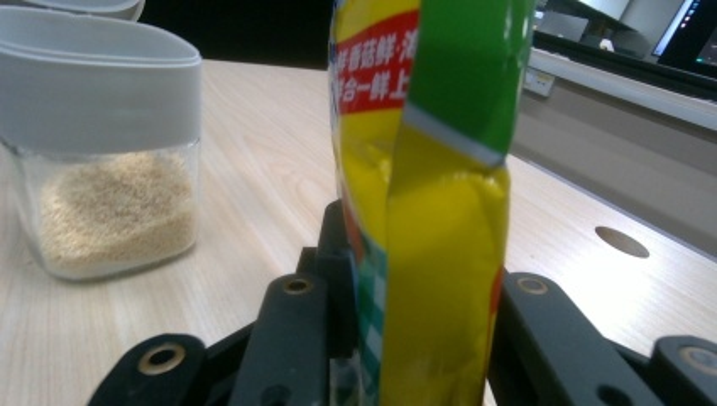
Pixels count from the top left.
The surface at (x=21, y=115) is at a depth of 129 mm.
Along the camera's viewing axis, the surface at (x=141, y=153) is 151 mm out.
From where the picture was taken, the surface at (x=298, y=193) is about 293 mm away.
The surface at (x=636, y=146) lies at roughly 1226 mm from the camera.
